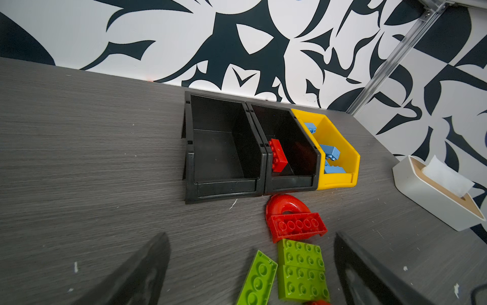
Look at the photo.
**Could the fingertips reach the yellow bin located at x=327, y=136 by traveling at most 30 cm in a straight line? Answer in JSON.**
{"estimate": false}

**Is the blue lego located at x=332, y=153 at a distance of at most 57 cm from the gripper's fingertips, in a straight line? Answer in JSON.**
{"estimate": true}

